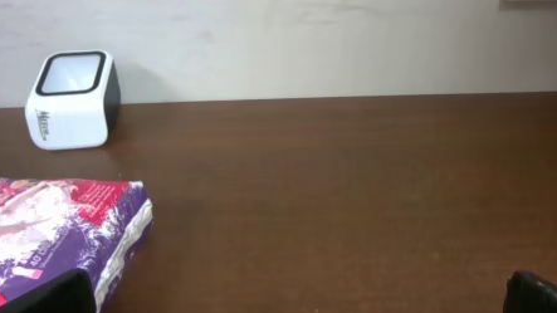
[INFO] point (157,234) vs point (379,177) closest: Point (157,234)
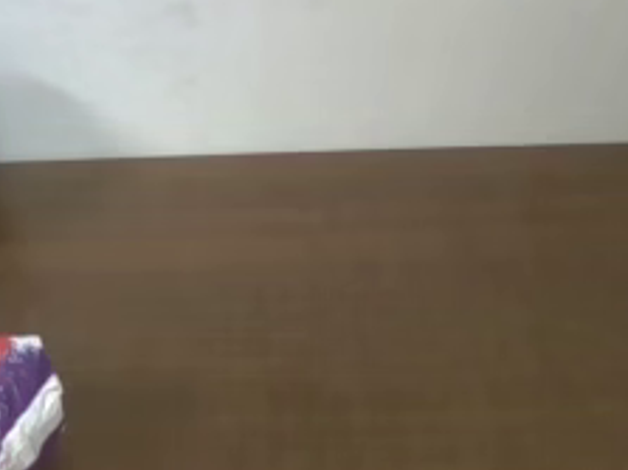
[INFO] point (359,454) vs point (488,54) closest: Point (359,454)
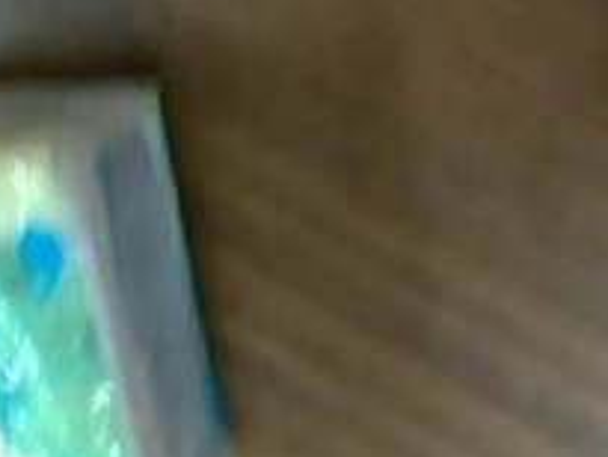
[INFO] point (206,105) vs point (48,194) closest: Point (48,194)
